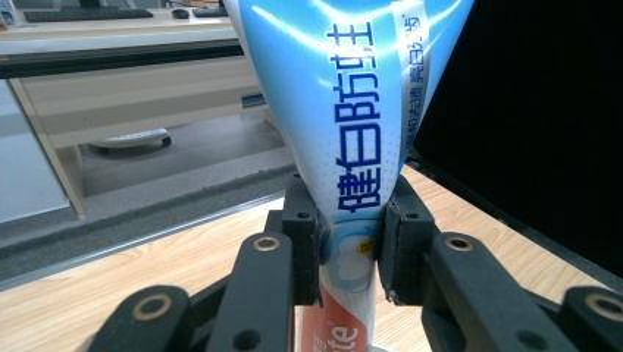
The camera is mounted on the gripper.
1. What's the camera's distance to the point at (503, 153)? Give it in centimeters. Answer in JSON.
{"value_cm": 66.0}
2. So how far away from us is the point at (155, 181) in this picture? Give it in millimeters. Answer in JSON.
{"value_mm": 1671}
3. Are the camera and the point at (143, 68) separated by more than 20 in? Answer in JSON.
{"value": true}
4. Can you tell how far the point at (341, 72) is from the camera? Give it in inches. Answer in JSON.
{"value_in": 2.8}
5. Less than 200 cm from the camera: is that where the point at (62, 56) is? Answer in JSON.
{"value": true}
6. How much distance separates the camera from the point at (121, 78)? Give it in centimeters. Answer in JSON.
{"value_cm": 126.9}
